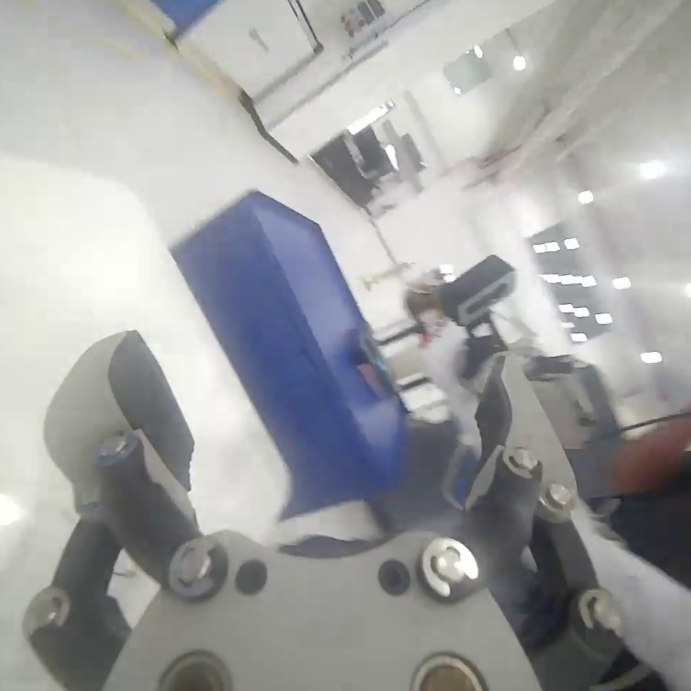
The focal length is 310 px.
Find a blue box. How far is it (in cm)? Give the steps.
Position in the image: (284, 324)
Endpoints: (235, 202), (359, 500)
Size in pixels = sqrt((359 - 235)^2 + (500 - 202)^2) = 323 px
Physical size ≈ 63.6 cm
Depth = focal length * physical size / size in pixels = 310 * 63.6 / 323 = 61.0 cm
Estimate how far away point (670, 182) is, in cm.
311.7
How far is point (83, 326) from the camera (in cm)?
38.2
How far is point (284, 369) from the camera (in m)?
0.63
